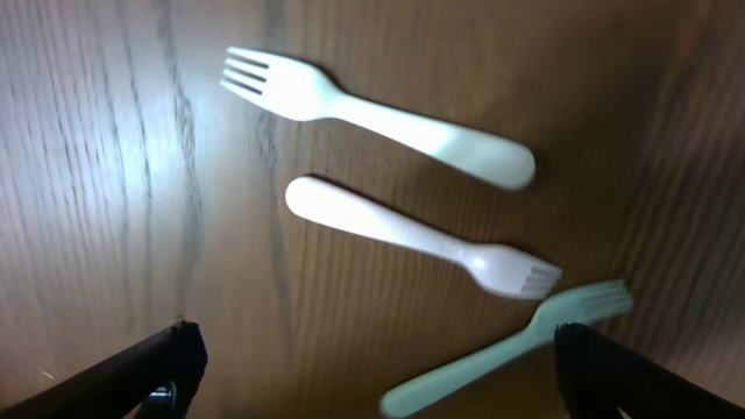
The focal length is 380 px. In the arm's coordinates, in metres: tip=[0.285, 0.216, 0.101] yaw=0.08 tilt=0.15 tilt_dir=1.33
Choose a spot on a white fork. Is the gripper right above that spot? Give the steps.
White fork: at (277, 82)
Going straight down, the gripper lands at: (364, 207)
Offset right in the image ≈ -0.041 m
Offset up in the image ≈ 0.063 m
Image right, in the arm's axes = (cos(yaw), sin(yaw)) = (cos(0.08), sin(0.08)) = (0.997, 0.080)
Image up, in the arm's axes = (-sin(yaw), cos(yaw)) = (-0.080, 0.997)
Move = offset right × image right + offset up × image up = -0.041 × (0.997, 0.080) + 0.063 × (-0.080, 0.997) = (-0.046, 0.060) m
Goal = tip + move = (0.285, 0.216) + (-0.046, 0.060) = (0.239, 0.276) m
Distance to move = √((-0.046)² + 0.060²) = 0.076 m
Lined up (within 0.02 m)? 0.076 ≥ 0.02, so no
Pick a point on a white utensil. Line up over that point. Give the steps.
White utensil: at (510, 274)
Going straight down, the gripper lands at: (364, 207)
Offset right in the image ≈ 0.083 m
Offset up in the image ≈ -0.039 m
Image right, in the arm's axes = (cos(yaw), sin(yaw)) = (cos(0.08), sin(0.08)) = (0.997, 0.080)
Image up, in the arm's axes = (-sin(yaw), cos(yaw)) = (-0.080, 0.997)
Move = offset right × image right + offset up × image up = 0.083 × (0.997, 0.080) + (-0.039) × (-0.080, 0.997) = (0.086, -0.032) m
Goal = tip + move = (0.285, 0.216) + (0.086, -0.032) = (0.371, 0.184) m
Distance to move = √(0.086² + (-0.032)²) = 0.092 m
Lined up before the move (within 0.02 m)? 0.092 ≥ 0.02, so no
